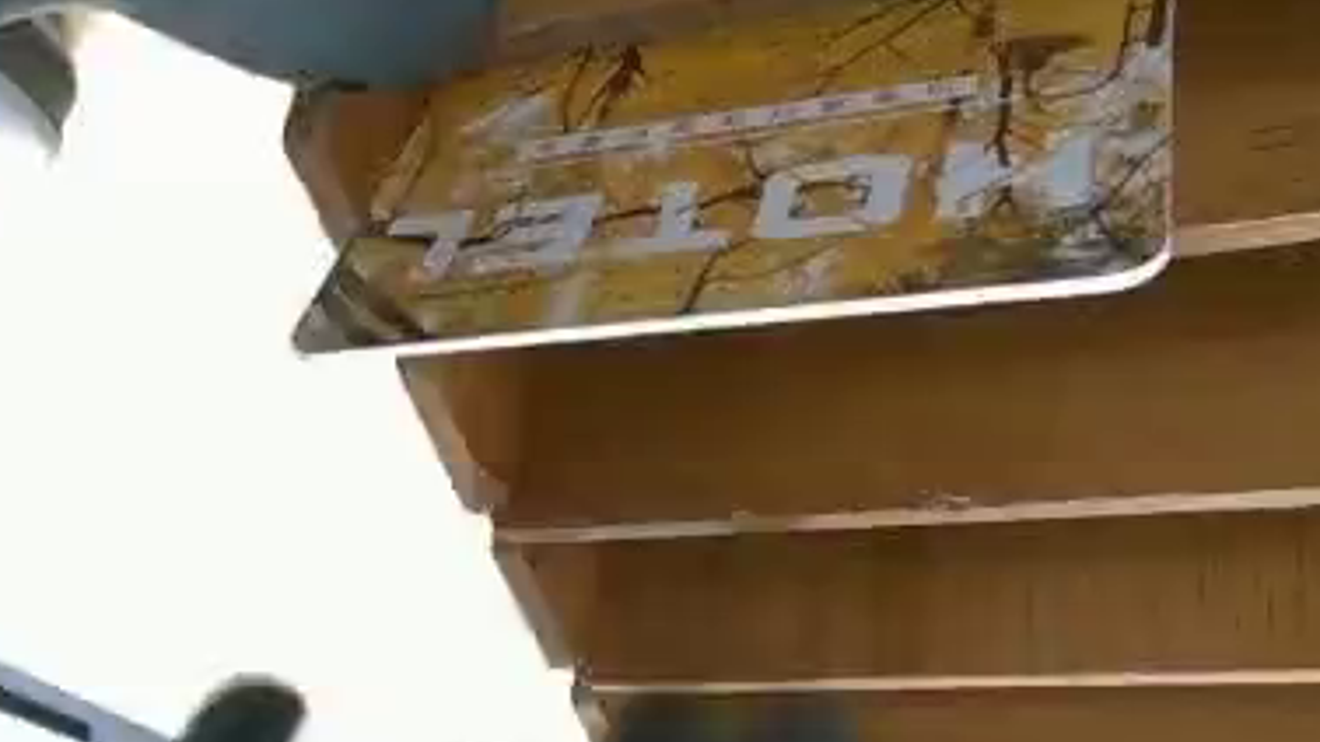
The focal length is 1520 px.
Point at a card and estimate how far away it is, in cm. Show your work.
Pixel: (782, 145)
Edges: (373, 191), (1171, 118)
Apparent size = √((1171 − 373)² + (191 − 118)²) = 801 px
Actual size ≈ 5.5 cm
Distance from the camera = focal length × actual size ÷ apparent size = 1520 × 5.5 ÷ 801 = 10.4 cm
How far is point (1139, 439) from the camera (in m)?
0.138
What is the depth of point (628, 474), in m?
0.160
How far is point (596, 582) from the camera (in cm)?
18.2
